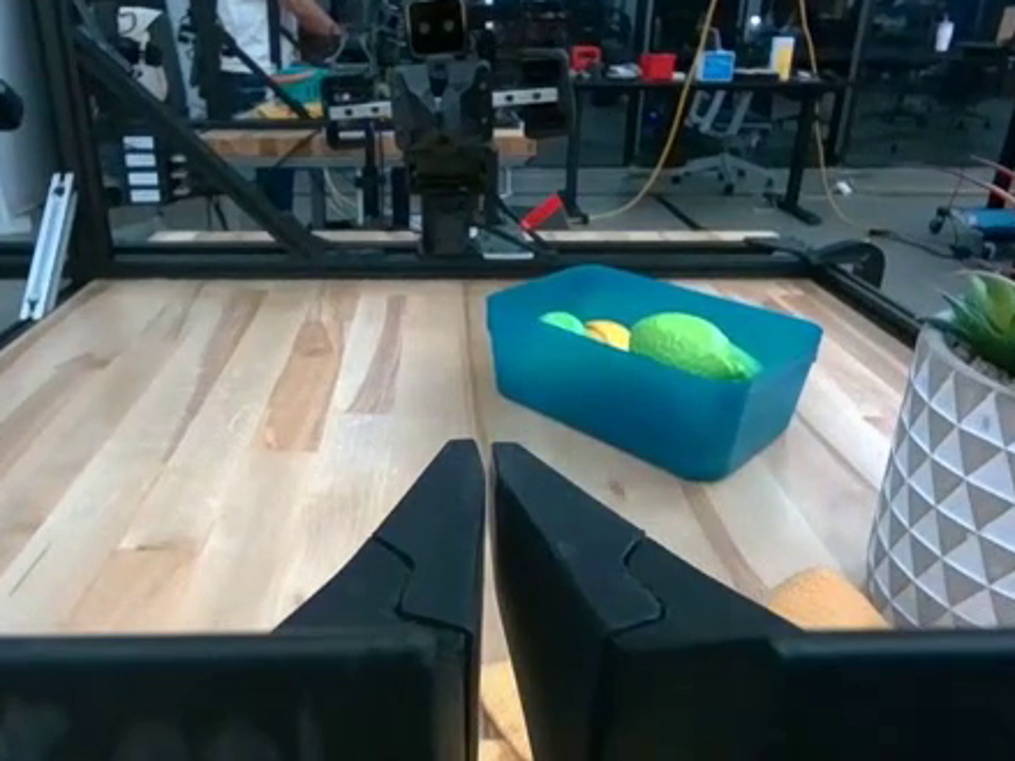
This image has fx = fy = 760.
### Is the blue container at 694,424 more than 8 cm wide, edge to edge?
Yep

### What's the distance to the blue container at 694,424 from the camera position?
Depth: 41.3 cm.

